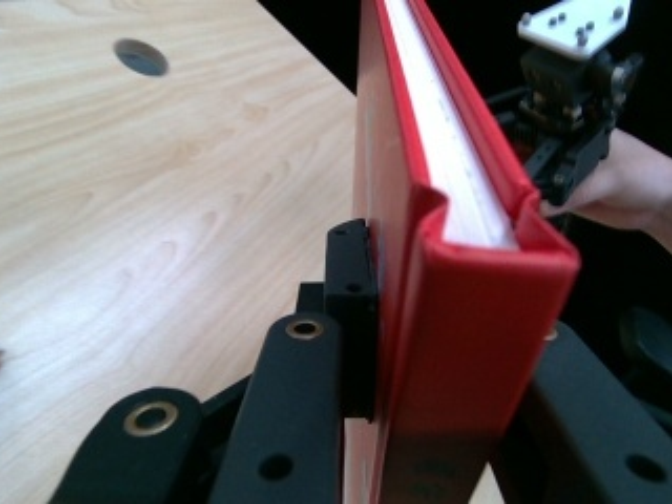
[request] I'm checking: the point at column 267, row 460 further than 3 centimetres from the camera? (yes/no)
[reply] Yes.
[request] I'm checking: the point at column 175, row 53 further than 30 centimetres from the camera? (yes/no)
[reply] Yes.
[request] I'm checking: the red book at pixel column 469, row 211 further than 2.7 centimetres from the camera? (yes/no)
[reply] Yes.
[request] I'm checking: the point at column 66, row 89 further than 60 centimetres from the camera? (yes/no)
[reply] No.
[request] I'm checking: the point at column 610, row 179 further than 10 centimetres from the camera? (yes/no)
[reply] Yes.
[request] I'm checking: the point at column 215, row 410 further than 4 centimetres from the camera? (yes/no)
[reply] Yes.
